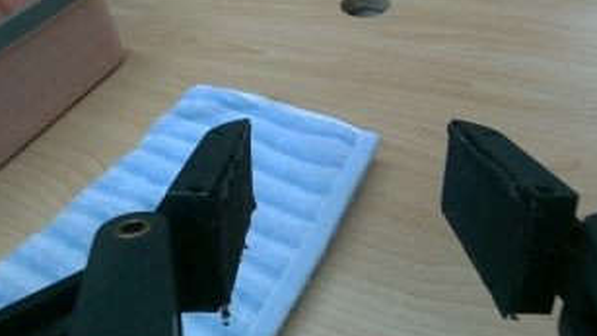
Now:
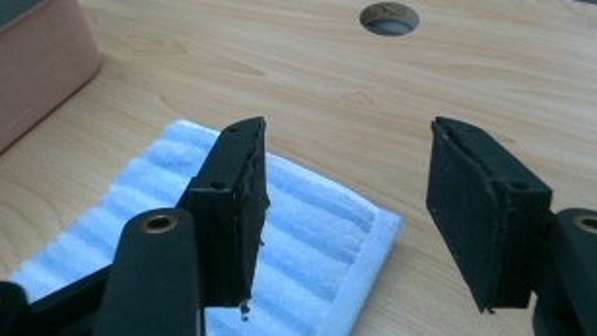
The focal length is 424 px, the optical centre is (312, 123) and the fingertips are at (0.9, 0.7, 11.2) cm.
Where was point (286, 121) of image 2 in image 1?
[284, 84]
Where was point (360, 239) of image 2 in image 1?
[347, 151]
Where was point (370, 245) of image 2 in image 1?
[356, 155]
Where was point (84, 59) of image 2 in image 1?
[112, 49]
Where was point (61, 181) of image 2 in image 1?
[101, 141]
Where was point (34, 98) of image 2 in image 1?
[74, 79]
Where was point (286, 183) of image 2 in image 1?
[287, 121]
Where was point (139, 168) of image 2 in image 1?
[167, 121]
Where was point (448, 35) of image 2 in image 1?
[415, 13]
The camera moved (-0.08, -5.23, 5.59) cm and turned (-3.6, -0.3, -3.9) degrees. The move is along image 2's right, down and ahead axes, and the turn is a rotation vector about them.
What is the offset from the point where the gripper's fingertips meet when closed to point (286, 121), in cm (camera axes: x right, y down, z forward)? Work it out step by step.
Same point in image 1: (284, 84)
Lens distortion: small
Corrected for the turn = (284, 84) rotated by (3.6, 0.3, 3.9) degrees = (290, 55)
Disparity in y = 55 - 121 = -66 px
Pixels from centre = 55 - 123 = -68 px
Depth = (focal length * move down - pixels from centre * move ahead) / disparity = (424 * (-5.23) - (-68) * 5.59) / (-66) = (-2217.52 - (-380.12)) / (-66) = -1837.4 / (-66) = 27.8 cm
Right of the camera = (x - centre x) * depth / focal length = (286 - 312) * 27.8 / 424 = -1.7 cm
Down from the camera = (y - centre y) * depth / focal length = (121 - 123) * 27.8 / 424 = -0.1 cm
Offset = (right, down, depth) - fingertips = (-1.7, -0.1, 27.8) - (0.9, 0.7, 11.2) = (-2.6, -0.8, 16.6) cm
Between the fingers? no
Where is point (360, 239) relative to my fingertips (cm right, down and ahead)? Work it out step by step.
Same point in image 1: (347, 151)
Lens distortion: small
Corrected for the turn = (347, 151) rotated by (3.6, 0.3, 3.9) degrees = (348, 127)
Disparity in y = 127 - 239 = -112 px
Pixels from centre = 127 - 123 = 4 px
Depth = (focal length * move down - pixels from centre * move ahead) / disparity = (424 * (-5.23) - 4 * 5.59) / (-112) = (-2217.52 - 22.36) / (-112) = -2239.88 / (-112) = 20.0 cm
Right of the camera = (x - centre x) * depth / focal length = (360 - 312) * 20.0 / 424 = 2.3 cm
Down from the camera = (y - centre y) * depth / focal length = (239 - 123) * 20.0 / 424 = 5.5 cm
Offset = (right, down, depth) - fingertips = (2.3, 5.5, 20.0) - (0.9, 0.7, 11.2) = (1.4, 4.8, 8.8) cm
Between the fingers? no
